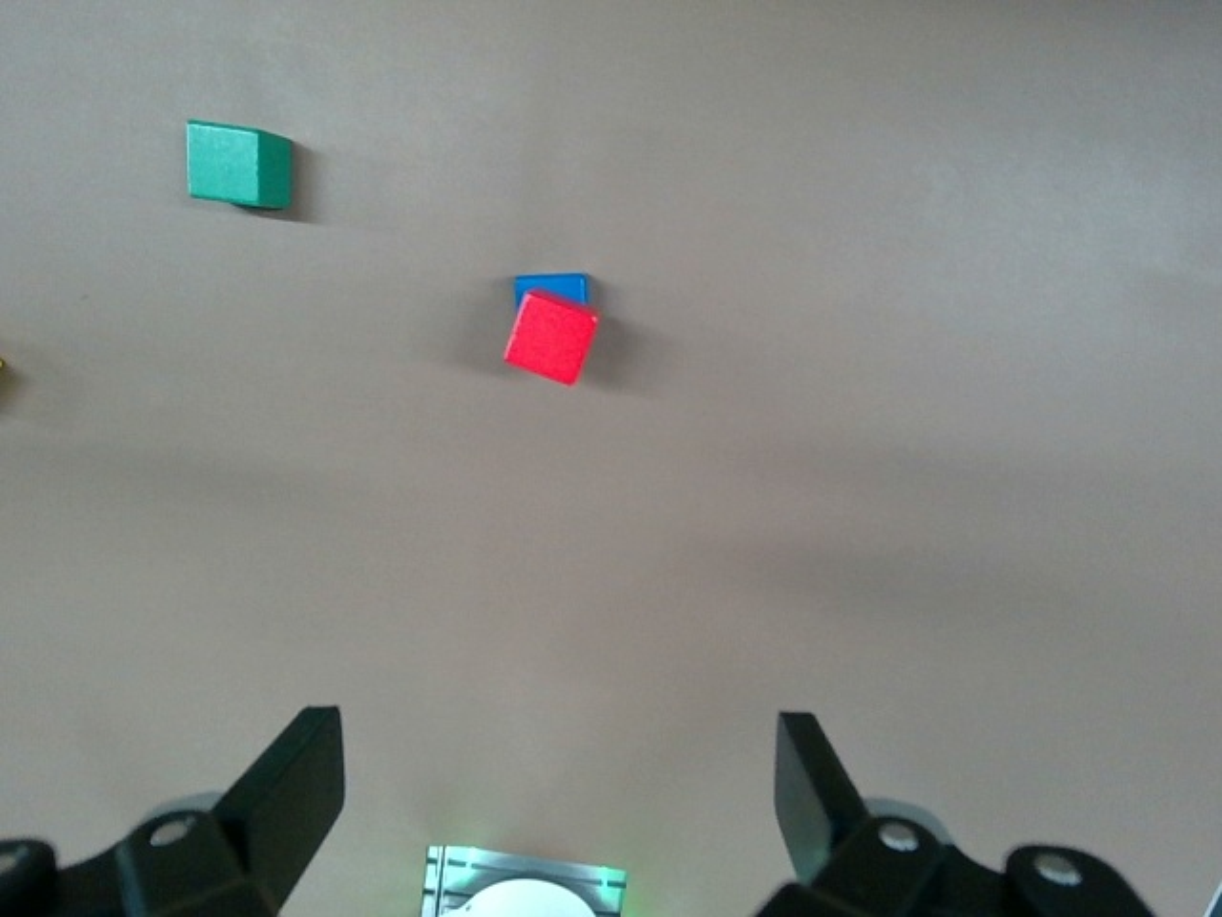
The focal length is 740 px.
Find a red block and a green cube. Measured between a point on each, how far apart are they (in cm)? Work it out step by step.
Red block: pixel (554, 329), depth ≈ 47.9 cm
Green cube: pixel (235, 163), depth ≈ 49.6 cm
Difference in the image plane ≈ 24.7 cm
Depth difference = 49.6 − 47.9 = 1.7 cm
Straight-line distance = √(difference in the image plane² + depth difference²) = √(24.7² + 1.7²) = 24.8 cm
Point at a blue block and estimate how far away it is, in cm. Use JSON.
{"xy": [566, 285], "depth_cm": 52.0}
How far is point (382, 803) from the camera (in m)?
0.701
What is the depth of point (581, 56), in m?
0.521
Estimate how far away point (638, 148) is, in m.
0.538
